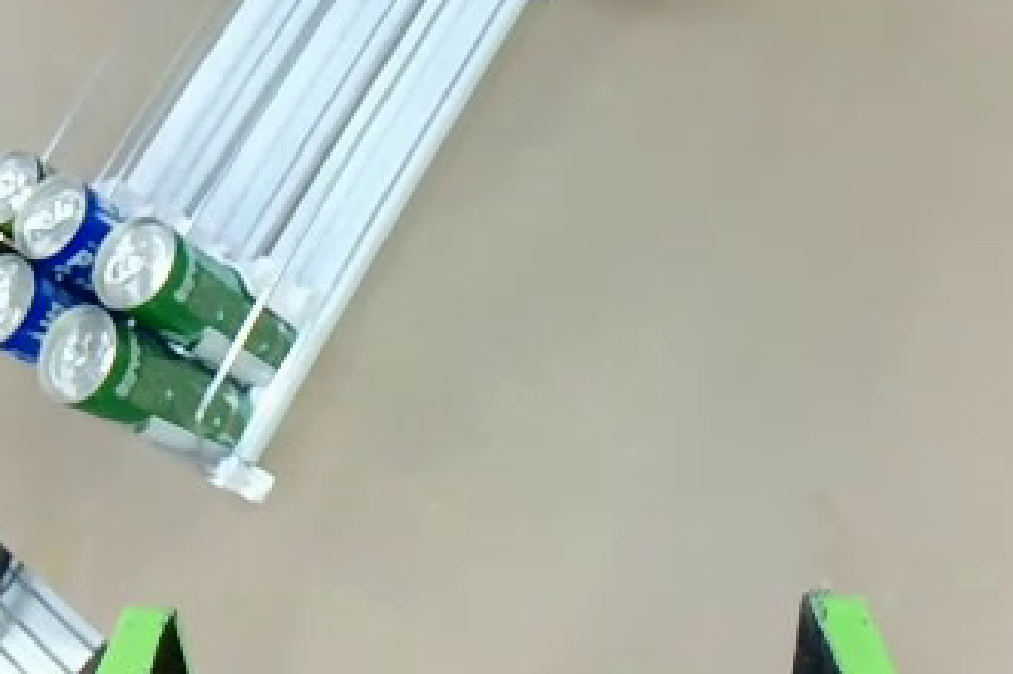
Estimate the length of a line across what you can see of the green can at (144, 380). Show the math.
Actual span ≈ 4.5 cm
Edges: (124, 423), (162, 346)
Span in the image = sqrt((162 - 124)^2 + (423 - 346)^2) = 86 px
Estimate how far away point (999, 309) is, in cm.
53.2
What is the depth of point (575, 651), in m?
0.540
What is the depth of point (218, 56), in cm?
76.8
